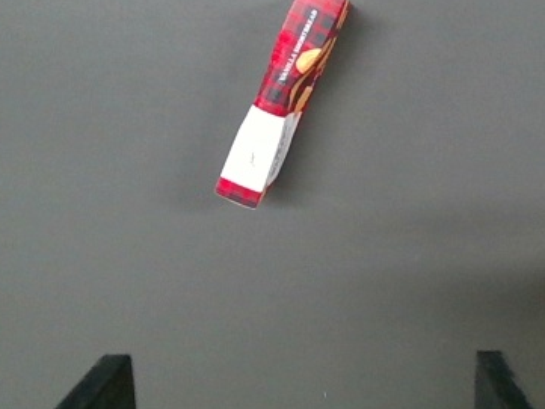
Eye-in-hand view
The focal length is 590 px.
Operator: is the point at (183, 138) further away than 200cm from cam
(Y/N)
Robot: N.
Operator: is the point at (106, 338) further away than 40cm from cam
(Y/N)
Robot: Y.
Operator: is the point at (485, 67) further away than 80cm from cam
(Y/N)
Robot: N.
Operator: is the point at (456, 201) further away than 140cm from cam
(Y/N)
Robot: N.
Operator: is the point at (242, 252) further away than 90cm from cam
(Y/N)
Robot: N.
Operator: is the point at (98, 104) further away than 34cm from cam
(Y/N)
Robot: Y.
